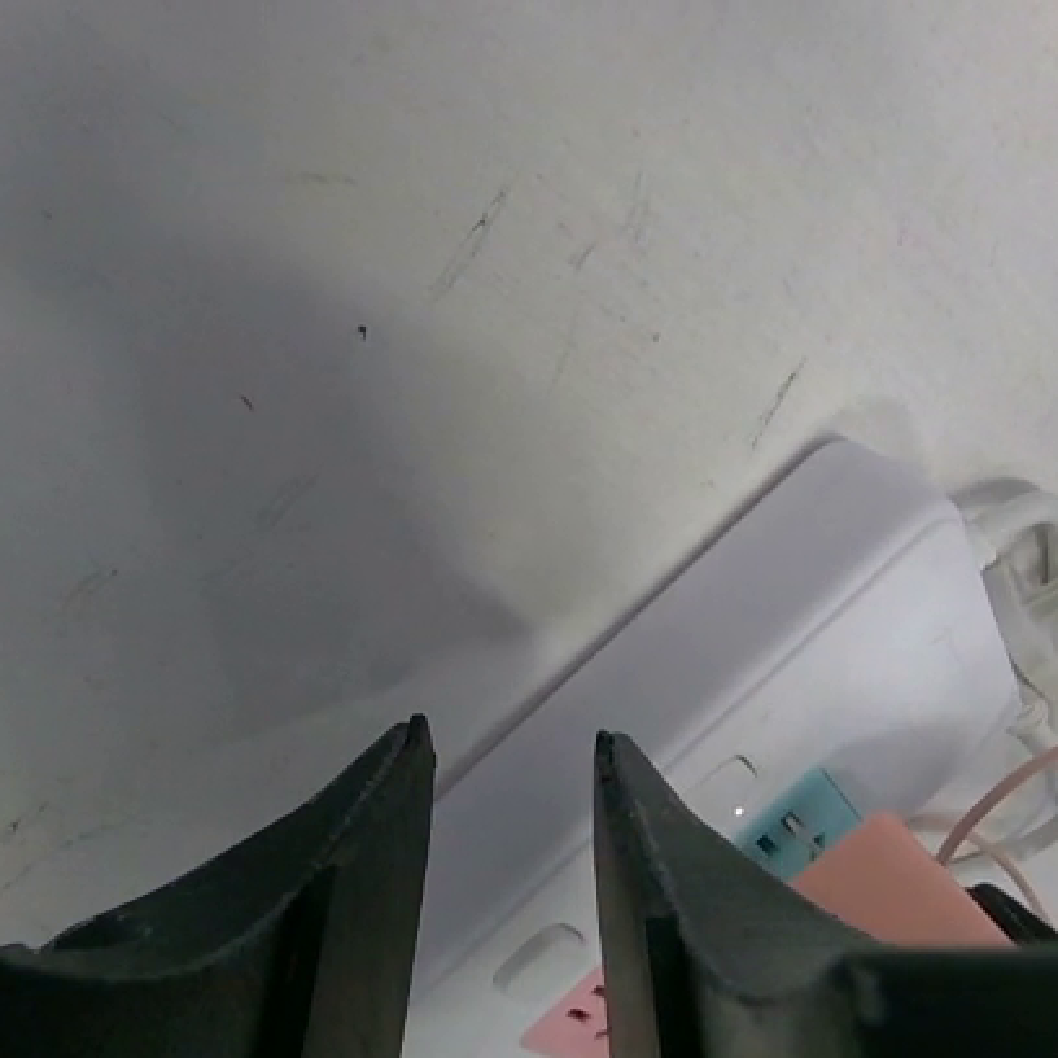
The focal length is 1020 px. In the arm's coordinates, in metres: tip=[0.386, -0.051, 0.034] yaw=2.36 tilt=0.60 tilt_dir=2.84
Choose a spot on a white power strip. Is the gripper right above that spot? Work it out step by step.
White power strip: pixel (828, 641)
Where the gripper would land: (443, 666)
Offset right in the picture ≈ 0.053 m
Offset up in the picture ≈ 0.006 m
Picture right, in the arm's axes = (cos(yaw), sin(yaw)) = (cos(2.36), sin(2.36)) = (-0.710, 0.704)
Picture up, in the arm's axes = (-sin(yaw), cos(yaw)) = (-0.704, -0.710)
Move = offset right · picture right + offset up · picture up = 0.053 · (-0.710, 0.704) + 0.006 · (-0.704, -0.710) = (-0.042, 0.033) m
Target = tip + move = (0.386, -0.051) + (-0.042, 0.033) = (0.344, -0.018) m
Distance to move = √((-0.042)² + 0.033²) = 0.053 m
Lined up (within 0.02 m)? 0.053 ≥ 0.02, so no
